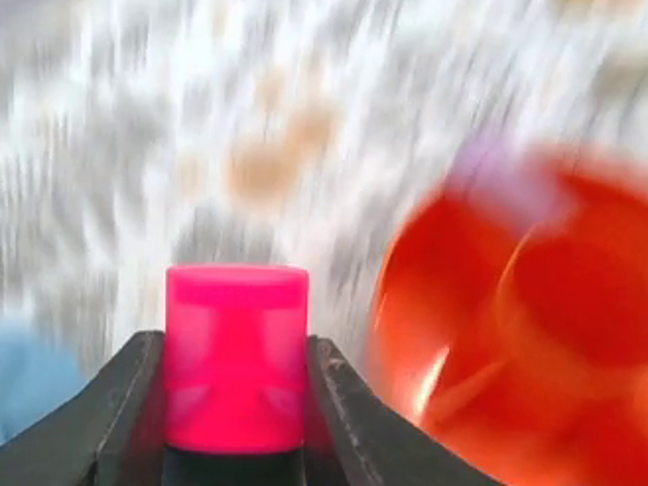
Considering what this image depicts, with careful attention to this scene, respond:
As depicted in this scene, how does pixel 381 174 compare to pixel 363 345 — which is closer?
pixel 363 345

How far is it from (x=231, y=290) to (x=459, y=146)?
15.18 inches

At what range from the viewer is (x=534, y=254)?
1.129ft

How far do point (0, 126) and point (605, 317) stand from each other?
0.375 metres

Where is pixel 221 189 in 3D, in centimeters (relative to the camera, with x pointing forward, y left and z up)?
(46.7, 6.3, 3.2)

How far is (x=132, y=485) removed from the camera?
92 millimetres

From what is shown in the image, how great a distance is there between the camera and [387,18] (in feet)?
1.783

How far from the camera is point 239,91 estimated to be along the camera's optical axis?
0.506 m

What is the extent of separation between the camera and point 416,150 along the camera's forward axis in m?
0.487

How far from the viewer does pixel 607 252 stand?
34.0cm

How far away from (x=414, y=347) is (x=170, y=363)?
0.844ft

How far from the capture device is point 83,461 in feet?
0.267

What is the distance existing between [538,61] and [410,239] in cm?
23.6

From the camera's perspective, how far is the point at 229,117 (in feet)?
1.624

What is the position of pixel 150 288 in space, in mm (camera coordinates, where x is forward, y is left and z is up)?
(431, 98, -26)

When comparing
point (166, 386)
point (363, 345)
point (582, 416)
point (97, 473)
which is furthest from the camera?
point (363, 345)

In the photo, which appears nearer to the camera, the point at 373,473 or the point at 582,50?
the point at 373,473

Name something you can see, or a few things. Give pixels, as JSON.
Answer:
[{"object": "bowl", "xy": [572, 331]}]
